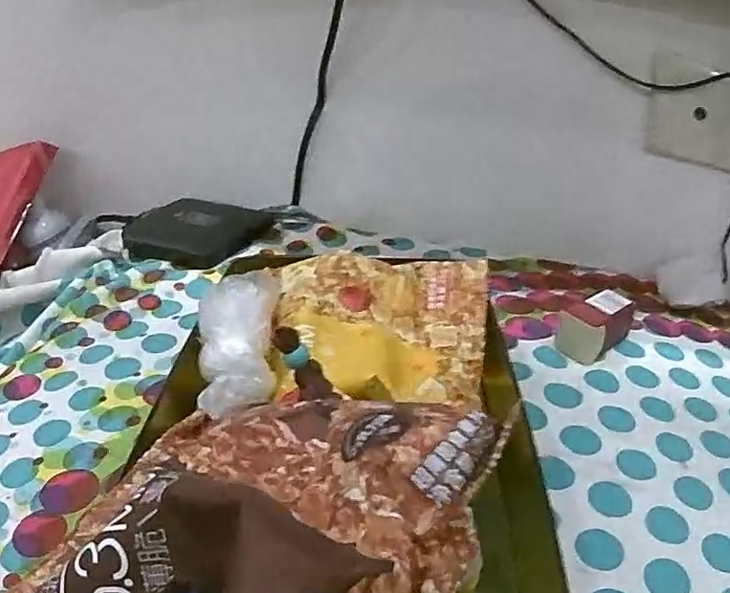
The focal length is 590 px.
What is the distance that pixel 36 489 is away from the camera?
25.5 centimetres

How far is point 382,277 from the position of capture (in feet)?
1.03

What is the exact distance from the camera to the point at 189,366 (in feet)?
0.89

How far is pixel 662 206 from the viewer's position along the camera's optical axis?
0.46 metres

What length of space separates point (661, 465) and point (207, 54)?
1.622ft

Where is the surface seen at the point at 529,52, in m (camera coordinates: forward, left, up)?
(0.440, -0.135, 0.206)

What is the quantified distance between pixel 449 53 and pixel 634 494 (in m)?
0.36

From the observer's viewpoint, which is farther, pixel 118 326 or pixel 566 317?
pixel 118 326

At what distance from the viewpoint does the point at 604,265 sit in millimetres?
499

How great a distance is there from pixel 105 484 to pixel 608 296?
33.9 cm

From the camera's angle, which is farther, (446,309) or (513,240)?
(513,240)

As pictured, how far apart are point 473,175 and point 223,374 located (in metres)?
0.32

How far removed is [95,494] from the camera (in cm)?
25.3

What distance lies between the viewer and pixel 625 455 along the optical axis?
0.28m

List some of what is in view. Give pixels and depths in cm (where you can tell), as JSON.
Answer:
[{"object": "yellow snack bag", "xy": [397, 323], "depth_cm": 30.5}, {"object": "gold tray", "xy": [521, 468], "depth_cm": 22.0}, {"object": "brown snack bag", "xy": [309, 504]}]

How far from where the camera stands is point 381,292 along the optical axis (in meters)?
0.31

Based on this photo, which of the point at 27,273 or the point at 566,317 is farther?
the point at 27,273

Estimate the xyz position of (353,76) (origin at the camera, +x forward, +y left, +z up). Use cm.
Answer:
(48.9, 0.6, 19.5)
